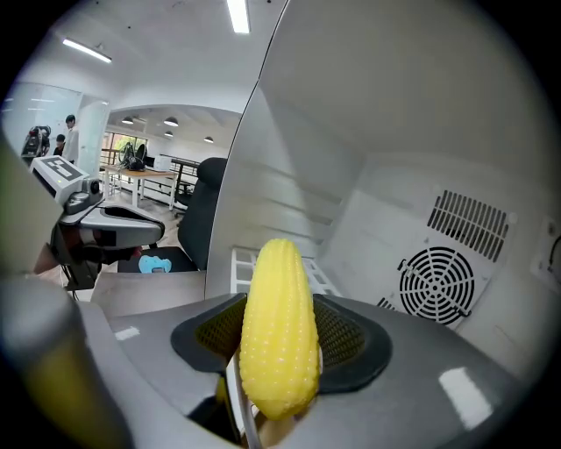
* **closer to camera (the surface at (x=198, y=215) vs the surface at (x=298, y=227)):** The surface at (x=298, y=227).
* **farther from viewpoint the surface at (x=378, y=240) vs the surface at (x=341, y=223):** The surface at (x=341, y=223).
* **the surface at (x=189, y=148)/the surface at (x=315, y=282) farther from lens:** The surface at (x=189, y=148).
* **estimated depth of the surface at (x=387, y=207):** 160 mm.
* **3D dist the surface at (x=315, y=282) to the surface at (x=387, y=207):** 154 mm.
